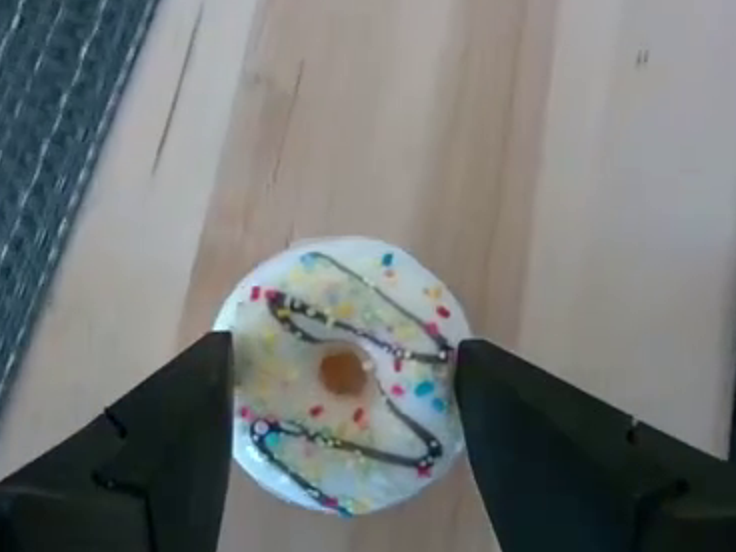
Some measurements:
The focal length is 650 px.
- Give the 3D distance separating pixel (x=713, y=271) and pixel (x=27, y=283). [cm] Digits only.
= 18.8
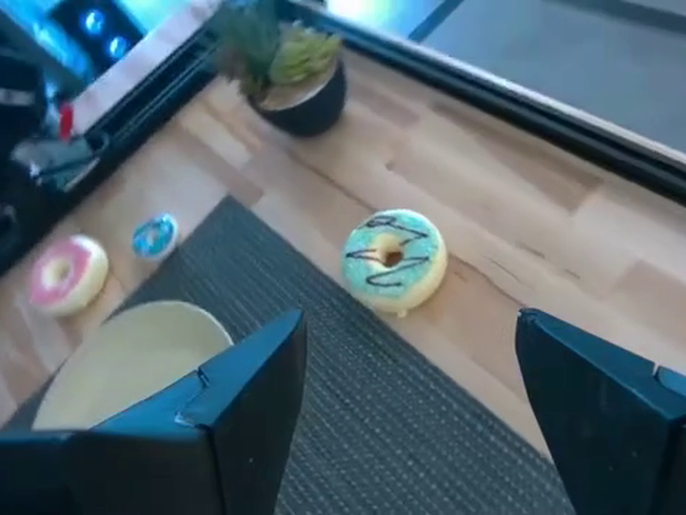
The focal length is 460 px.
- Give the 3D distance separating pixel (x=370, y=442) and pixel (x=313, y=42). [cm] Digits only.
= 34.1
